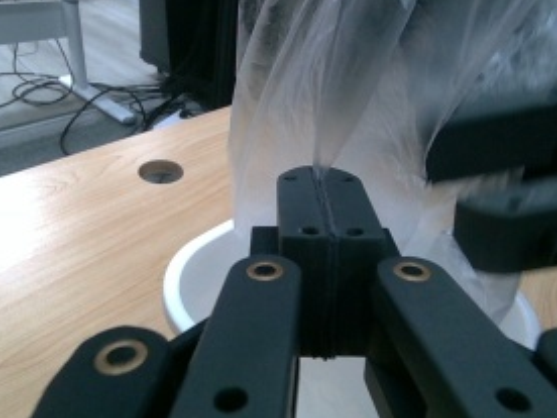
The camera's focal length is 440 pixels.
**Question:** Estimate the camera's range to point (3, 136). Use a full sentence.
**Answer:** The depth of point (3, 136) is 162.8 centimeters.

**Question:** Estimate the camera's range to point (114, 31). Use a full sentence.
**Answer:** The depth of point (114, 31) is 265.1 centimeters.

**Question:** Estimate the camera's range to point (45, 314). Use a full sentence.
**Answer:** The depth of point (45, 314) is 32.5 centimeters.

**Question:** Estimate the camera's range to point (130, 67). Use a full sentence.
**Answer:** The depth of point (130, 67) is 225.0 centimeters.

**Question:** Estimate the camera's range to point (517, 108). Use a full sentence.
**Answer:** The depth of point (517, 108) is 12.9 centimeters.

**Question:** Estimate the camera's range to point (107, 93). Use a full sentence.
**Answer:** The depth of point (107, 93) is 196.1 centimeters.

